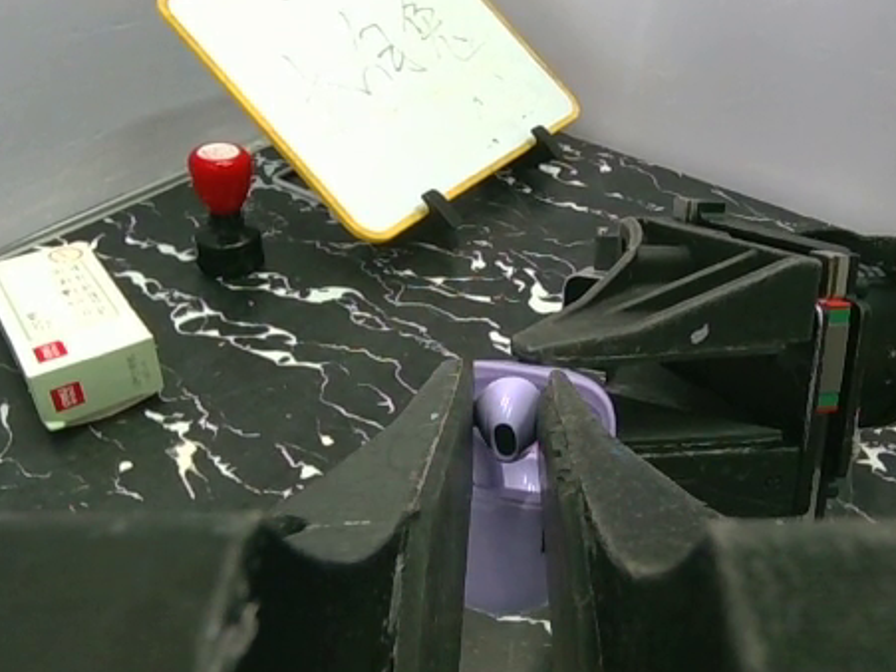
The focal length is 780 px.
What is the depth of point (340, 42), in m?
0.552
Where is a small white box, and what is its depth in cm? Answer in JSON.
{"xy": [84, 350], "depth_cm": 35.7}
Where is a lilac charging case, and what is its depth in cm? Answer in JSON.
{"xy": [503, 539], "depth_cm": 16.4}
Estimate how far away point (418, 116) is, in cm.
55.9
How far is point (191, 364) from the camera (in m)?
0.412
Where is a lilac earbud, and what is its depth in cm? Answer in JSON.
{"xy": [509, 400], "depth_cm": 14.1}
